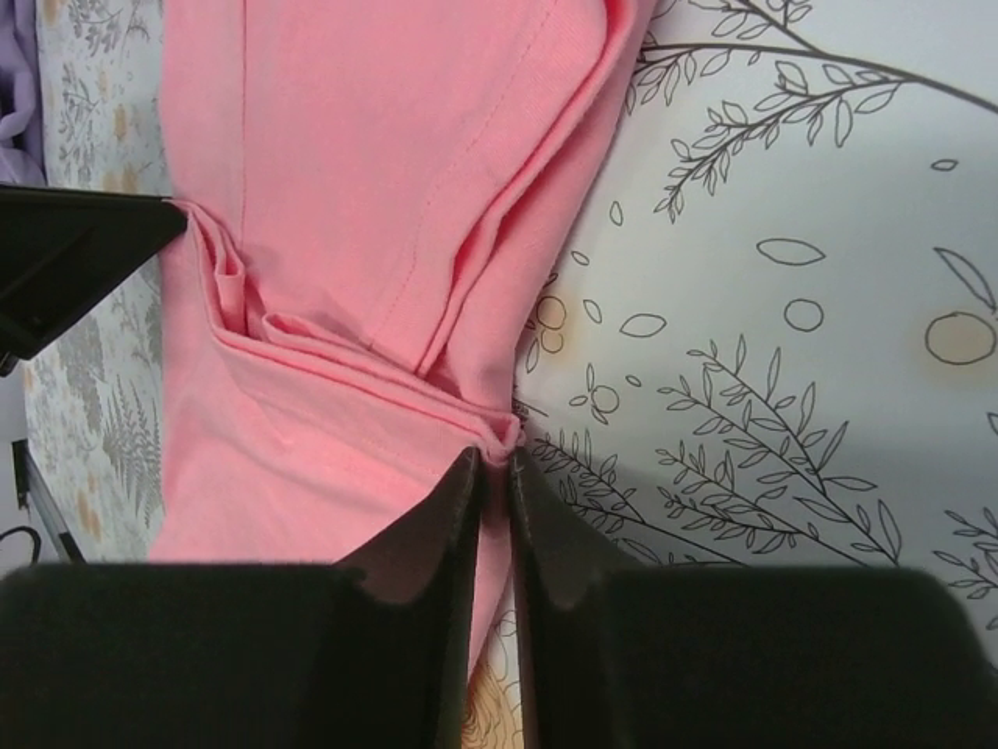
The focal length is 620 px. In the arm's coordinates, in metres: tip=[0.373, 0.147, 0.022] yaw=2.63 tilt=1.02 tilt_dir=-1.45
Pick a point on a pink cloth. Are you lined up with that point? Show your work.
Pink cloth: pixel (385, 159)
Spot straight below the gripper: (518, 454)
Gap right in the picture ~ -0.040 m
Gap up in the picture ~ 0.077 m
Picture right, in the arm's axes = (cos(yaw), sin(yaw)) = (cos(2.63), sin(2.63)) = (-0.872, 0.490)
Picture up, in the arm's axes = (-sin(yaw), cos(yaw)) = (-0.490, -0.872)
Move = gap right * picture right + gap up * picture up = -0.040 * (-0.872, 0.490) + 0.077 * (-0.490, -0.872) = (-0.003, -0.087) m
Goal = tip + move = (0.373, 0.147) + (-0.003, -0.087) = (0.370, 0.060) m
Distance to move = sqrt((-0.003)**2 + (-0.087)**2) = 0.087 m
Lined up (within 0.02 m)? 0.087 >= 0.02, so no
